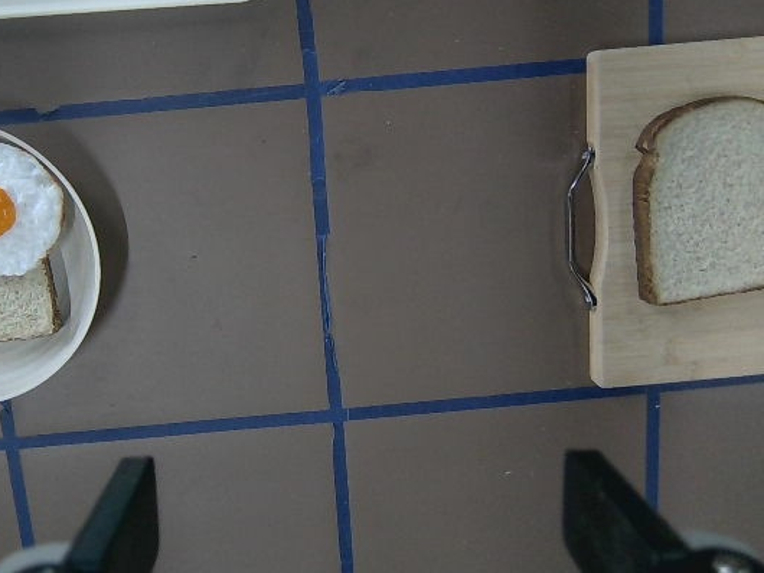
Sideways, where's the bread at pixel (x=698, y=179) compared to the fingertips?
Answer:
Approximately 10 inches right.
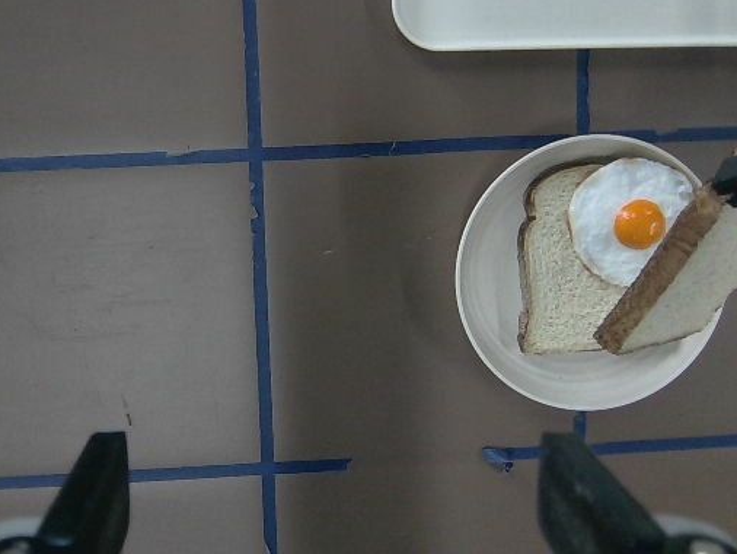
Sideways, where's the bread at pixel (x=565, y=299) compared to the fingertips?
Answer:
Approximately 8 inches right.
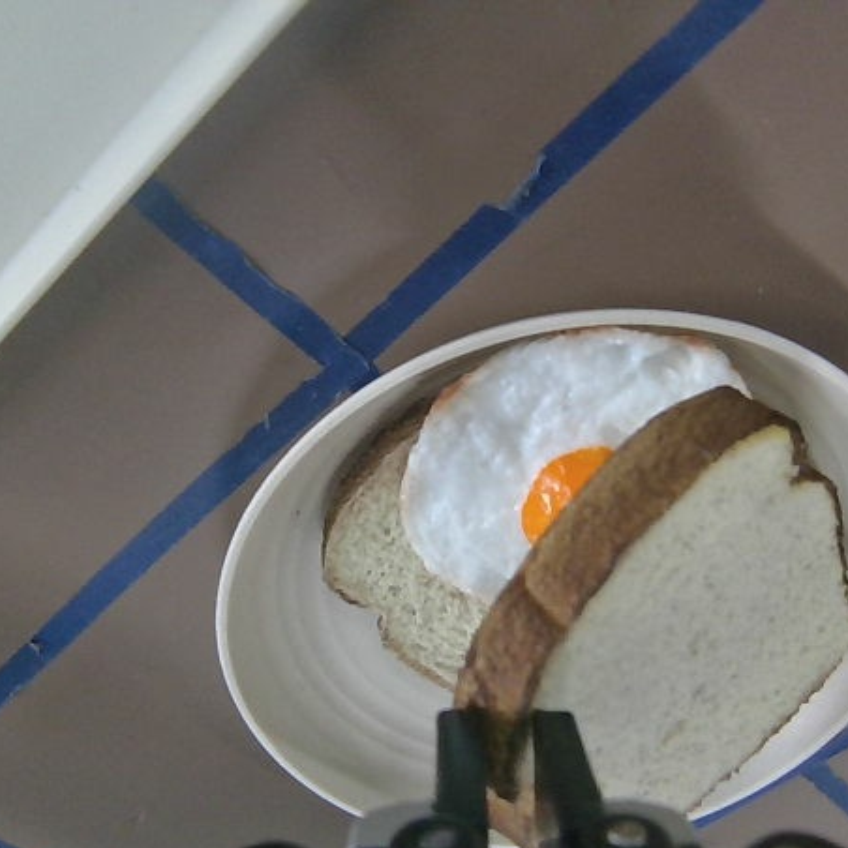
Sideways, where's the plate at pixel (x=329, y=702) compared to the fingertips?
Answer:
Approximately 2 inches left.
